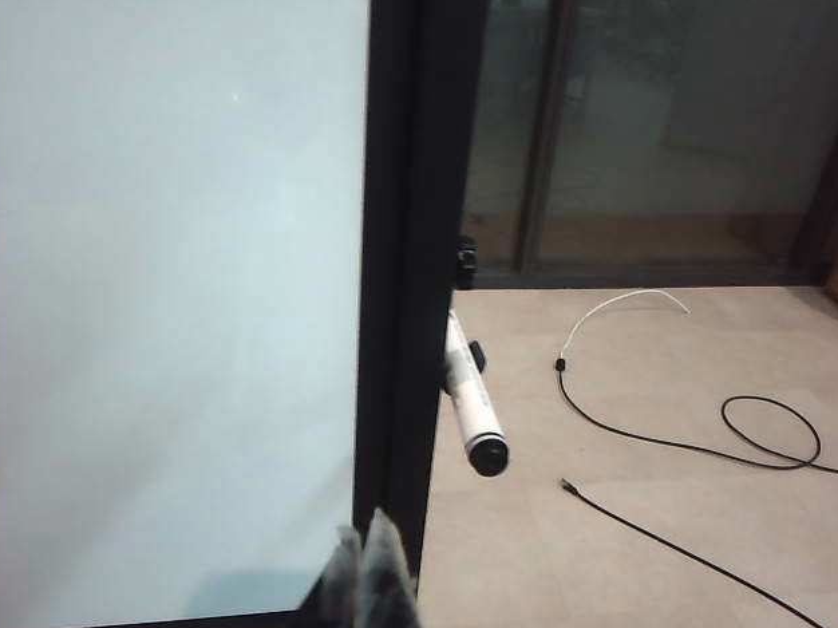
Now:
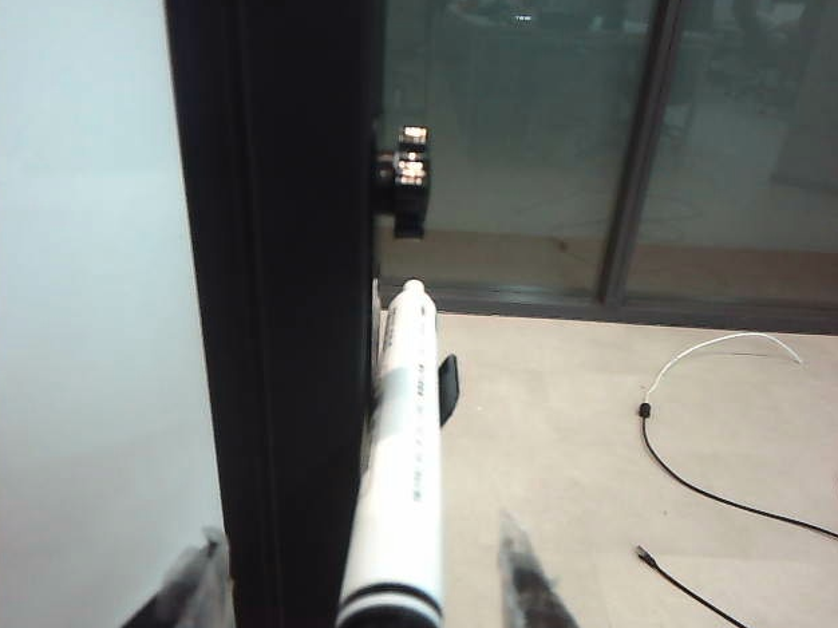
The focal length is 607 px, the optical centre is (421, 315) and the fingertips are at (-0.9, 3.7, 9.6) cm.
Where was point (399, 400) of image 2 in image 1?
[462, 365]
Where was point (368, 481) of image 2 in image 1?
[461, 400]
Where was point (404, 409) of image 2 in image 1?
[466, 369]
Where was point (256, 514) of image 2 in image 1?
[378, 430]
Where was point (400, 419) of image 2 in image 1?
[467, 373]
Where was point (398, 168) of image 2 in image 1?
[463, 259]
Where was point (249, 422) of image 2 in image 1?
[383, 381]
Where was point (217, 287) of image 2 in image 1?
[376, 317]
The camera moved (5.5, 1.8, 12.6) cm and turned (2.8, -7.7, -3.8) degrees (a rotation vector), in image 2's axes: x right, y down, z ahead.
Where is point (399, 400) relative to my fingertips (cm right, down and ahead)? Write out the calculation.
Same point in image 1: (462, 365)
Lens distortion: small
With the camera's turn undone = (462, 365) rotated by (-2.8, 7.7, 3.8) degrees = (541, 402)
Shift in x = 541 - 399 = 142 px
Pixels from centre = 541 - 421 = 120 px
Depth = (focal length * move right - pixels from centre * move ahead) / shift = (607 * 5.5 - 120 * 12.6) / 142 = (3338.5 - 1512) / 142 = 1826.5 / 142 = 12.9 cm
Right of the camera = (x - centre x) * depth / focal length = (399 - 421) * 12.9 / 607 = -0.5 cm
Down from the camera = (y - centre y) * depth / focal length = (400 - 315) * 12.9 / 607 = 1.8 cm
From the fingertips = (right, down, depth) - fingertips = (-0.5, 1.8, 12.9) - (-0.9, 3.7, 9.6) = (0.4, -1.9, 3.3) cm
Between the fingers? no
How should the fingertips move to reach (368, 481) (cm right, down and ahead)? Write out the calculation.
Same point in image 1: (461, 400)
Lens distortion: small
With the camera's turn undone = (461, 400) rotated by (-2.8, 7.7, 3.8) degrees = (538, 438)
Shift in x = 538 - 368 = 170 px
Pixels from centre = 538 - 421 = 117 px
Depth = (focal length * move right - pixels from centre * move ahead) / shift = (607 * 5.5 - 117 * 12.6) / 170 = (3338.5 - 1474.2) / 170 = 1864.3 / 170 = 11.0 cm
Right of the camera = (x - centre x) * depth / focal length = (368 - 421) * 11.0 / 607 = -1.0 cm
Down from the camera = (y - centre y) * depth / focal length = (481 - 315) * 11.0 / 607 = 3.0 cm
From the fingertips = (right, down, depth) - fingertips = (-1.0, 3.0, 11.0) - (-0.9, 3.7, 9.6) = (-0.1, -0.7, 1.4) cm
Between the fingers? no
